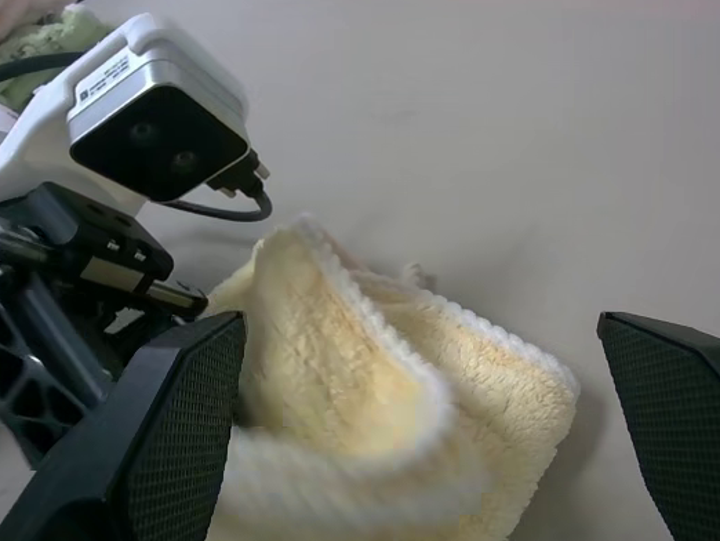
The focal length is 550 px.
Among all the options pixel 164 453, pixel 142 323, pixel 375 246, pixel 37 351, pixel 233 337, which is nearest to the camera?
pixel 164 453

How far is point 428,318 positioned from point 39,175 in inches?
5.70

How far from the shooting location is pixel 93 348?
13.5 cm

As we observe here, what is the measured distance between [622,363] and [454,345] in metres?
0.114

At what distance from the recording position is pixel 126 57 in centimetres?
15.9

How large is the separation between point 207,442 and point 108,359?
67 millimetres

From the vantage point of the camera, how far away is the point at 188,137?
16.3cm

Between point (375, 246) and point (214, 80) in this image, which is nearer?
point (214, 80)

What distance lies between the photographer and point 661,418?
0.268ft

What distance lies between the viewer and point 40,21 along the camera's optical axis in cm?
52.7

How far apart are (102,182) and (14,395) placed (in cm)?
7.8

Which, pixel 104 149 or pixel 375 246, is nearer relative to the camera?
pixel 104 149

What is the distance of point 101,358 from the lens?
13.3 centimetres

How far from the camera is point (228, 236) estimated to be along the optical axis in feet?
0.979

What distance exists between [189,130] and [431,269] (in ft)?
0.426

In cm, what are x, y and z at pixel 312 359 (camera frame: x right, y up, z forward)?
(-1.7, -3.1, 19.1)

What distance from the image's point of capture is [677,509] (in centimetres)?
7.7

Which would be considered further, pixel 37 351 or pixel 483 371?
pixel 483 371

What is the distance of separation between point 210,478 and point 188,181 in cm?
11.5

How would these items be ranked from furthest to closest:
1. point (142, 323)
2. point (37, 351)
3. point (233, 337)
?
point (142, 323)
point (37, 351)
point (233, 337)

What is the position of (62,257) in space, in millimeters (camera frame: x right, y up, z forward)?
(-85, 4, 155)

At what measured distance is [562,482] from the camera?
6.89 inches

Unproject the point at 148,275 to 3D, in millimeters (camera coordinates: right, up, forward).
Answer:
(-72, -2, 185)
